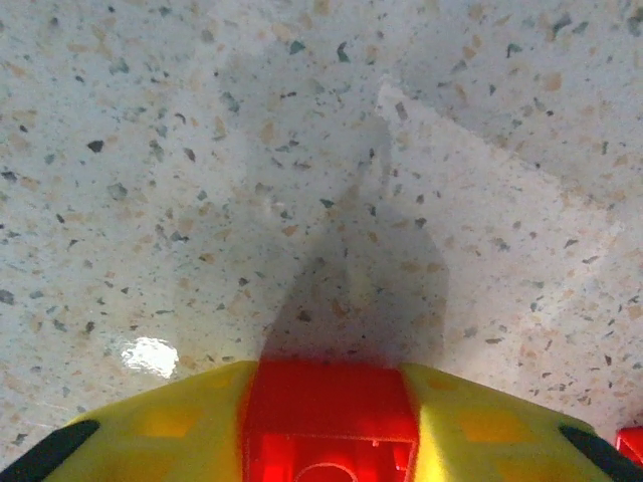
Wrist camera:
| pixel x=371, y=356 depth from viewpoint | 0.093 m. |
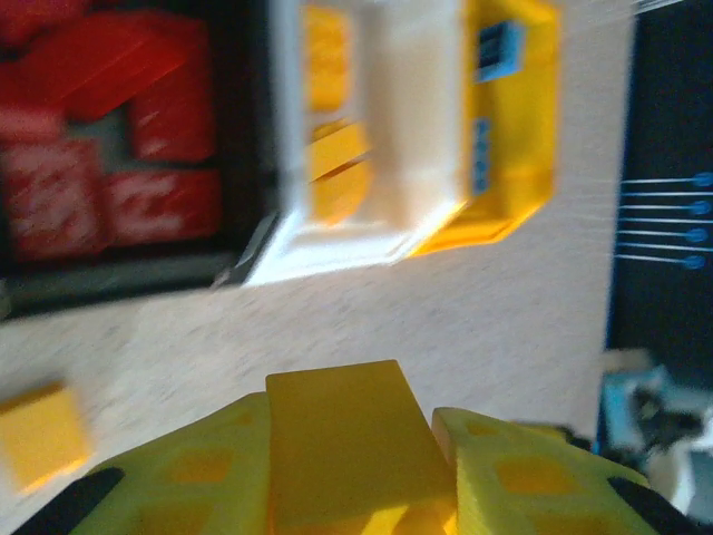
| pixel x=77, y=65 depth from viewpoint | 0.177 m. |
